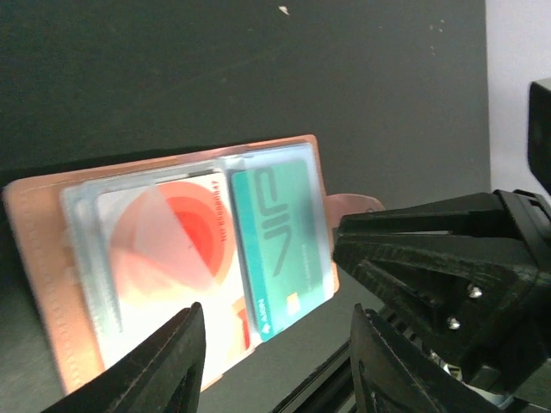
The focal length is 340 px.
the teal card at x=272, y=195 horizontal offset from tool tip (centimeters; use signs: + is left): 0.4
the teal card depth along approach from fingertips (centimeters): 8.7
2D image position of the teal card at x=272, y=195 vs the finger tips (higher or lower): higher
